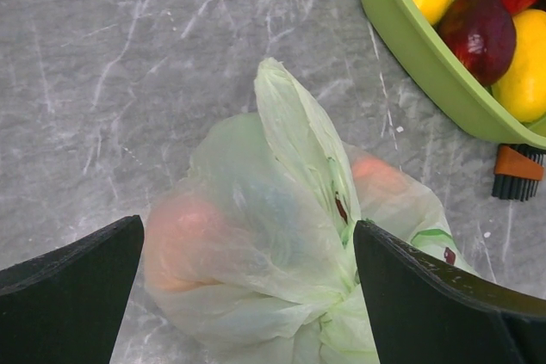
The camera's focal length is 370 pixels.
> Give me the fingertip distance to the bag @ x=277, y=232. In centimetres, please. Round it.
I'd put it at 7 centimetres.
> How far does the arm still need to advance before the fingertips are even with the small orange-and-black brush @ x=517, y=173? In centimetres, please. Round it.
Close to 17 centimetres.
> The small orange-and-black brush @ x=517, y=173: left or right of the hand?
The answer is right.
